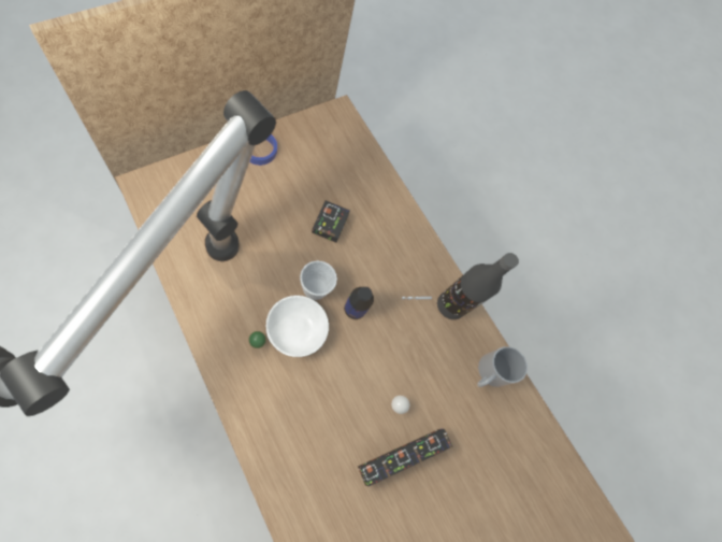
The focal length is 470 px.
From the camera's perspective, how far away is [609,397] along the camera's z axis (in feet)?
6.148

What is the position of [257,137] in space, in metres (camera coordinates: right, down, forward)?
(-0.181, -0.229, 0.786)

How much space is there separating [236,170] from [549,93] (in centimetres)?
203.4

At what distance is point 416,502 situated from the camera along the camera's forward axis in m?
1.012

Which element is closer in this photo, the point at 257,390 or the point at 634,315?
the point at 257,390

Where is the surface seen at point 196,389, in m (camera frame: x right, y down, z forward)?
(-0.580, 0.415, 1.574)

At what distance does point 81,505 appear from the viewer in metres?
1.382

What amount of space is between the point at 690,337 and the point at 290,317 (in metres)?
1.771

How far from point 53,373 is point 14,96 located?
71.86 inches

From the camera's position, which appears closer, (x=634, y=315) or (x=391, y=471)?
(x=391, y=471)

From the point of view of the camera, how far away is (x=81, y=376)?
151.0 centimetres

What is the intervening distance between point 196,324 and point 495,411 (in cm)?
72.4

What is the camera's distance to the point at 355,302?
104.3 centimetres

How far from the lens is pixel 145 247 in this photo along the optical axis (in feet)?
2.214

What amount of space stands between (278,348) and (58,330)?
1.561 feet

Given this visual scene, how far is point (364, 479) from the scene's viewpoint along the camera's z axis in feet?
3.218

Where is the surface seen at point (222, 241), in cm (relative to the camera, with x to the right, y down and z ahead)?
(-32.1, -6.8, 104.5)

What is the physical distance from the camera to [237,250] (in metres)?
1.115

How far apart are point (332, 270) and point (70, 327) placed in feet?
1.902

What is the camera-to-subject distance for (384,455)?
1.007 metres
